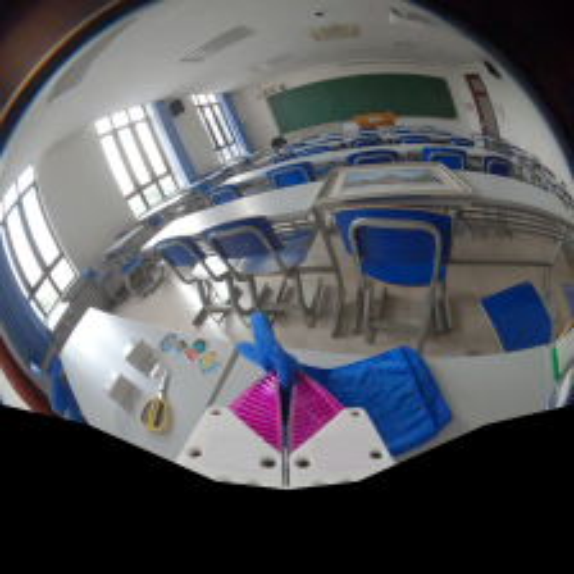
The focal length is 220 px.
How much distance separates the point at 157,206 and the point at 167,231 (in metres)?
2.765

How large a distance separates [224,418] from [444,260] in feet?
2.474

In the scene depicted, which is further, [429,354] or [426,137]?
[426,137]

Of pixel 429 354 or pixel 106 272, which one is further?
pixel 106 272

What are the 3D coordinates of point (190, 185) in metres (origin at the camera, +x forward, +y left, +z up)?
(3.844, 1.914, 1.995)

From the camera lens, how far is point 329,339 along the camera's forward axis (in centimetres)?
129.5

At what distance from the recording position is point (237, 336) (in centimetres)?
159.4

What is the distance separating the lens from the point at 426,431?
0.575ft

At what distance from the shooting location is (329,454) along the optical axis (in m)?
0.064

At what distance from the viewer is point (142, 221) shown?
3094 mm

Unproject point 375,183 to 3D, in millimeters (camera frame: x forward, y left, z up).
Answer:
(800, -361, 422)

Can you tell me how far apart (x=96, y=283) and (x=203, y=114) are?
5.092m

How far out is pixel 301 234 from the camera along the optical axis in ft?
4.329

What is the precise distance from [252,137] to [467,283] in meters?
7.012

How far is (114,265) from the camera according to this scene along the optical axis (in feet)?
8.434

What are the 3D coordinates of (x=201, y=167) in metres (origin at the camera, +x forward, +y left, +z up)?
(4.640, 2.104, 2.891)

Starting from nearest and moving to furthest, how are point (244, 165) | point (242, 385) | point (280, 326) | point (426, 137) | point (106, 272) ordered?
point (242, 385) → point (280, 326) → point (426, 137) → point (106, 272) → point (244, 165)

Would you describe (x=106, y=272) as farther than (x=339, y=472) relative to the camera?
Yes

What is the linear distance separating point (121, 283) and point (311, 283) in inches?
127.14

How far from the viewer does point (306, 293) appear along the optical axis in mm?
1648

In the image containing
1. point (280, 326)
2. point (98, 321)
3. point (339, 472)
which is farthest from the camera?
point (280, 326)

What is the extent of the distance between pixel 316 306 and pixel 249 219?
819 millimetres

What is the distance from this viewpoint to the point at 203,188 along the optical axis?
357.5 centimetres
